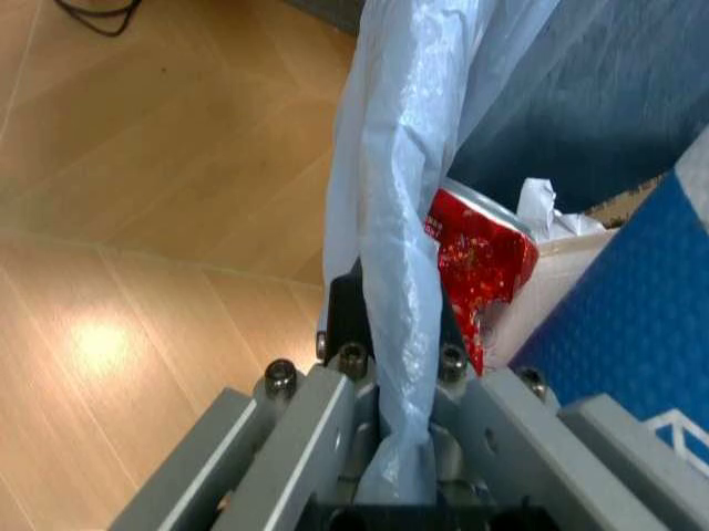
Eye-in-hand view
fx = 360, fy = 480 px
the point at column 164, row 378 distance to camera (cm)	72.7
the point at column 45, row 242 distance from lens (cm)	70.5
the point at column 243, row 379 depth estimate (cm)	77.8
the point at column 224, row 345 vs the point at column 209, row 22 nearer	point at column 224, row 345
